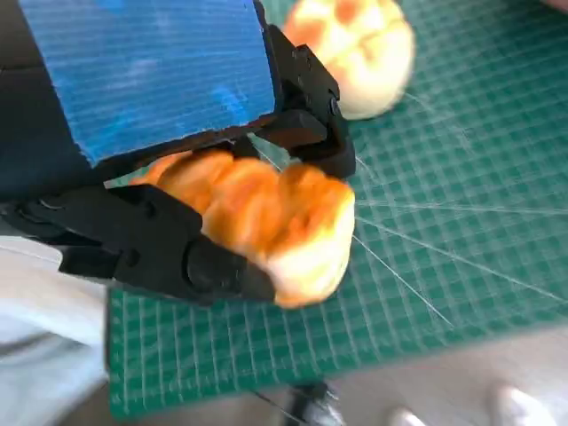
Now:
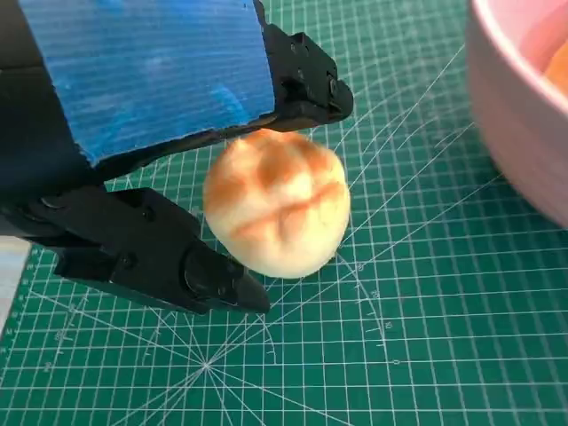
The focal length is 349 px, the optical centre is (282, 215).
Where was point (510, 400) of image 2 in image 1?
out of view
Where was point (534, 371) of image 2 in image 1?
out of view
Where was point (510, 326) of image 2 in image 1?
out of view
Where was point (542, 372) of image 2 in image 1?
out of view
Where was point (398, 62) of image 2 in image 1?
out of view
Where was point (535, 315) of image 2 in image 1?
out of view
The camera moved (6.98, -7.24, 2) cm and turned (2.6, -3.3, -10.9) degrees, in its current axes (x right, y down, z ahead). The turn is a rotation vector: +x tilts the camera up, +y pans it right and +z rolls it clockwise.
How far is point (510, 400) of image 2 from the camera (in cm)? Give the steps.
Same point in image 1: out of view, so can't triangulate
Estimated depth ≈ 14.6 cm
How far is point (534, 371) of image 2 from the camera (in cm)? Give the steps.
Same point in image 1: out of view, so can't triangulate
Estimated depth ≈ 14.9 cm
